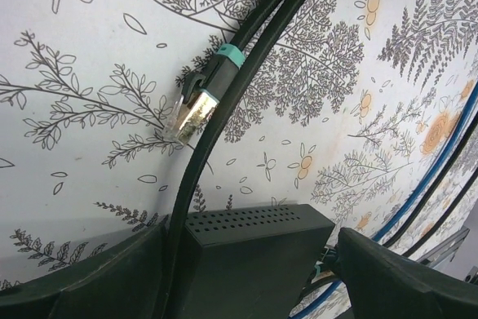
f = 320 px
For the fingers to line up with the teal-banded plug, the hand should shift 1.8 cm to the left.
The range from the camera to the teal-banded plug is 12.5 cm.
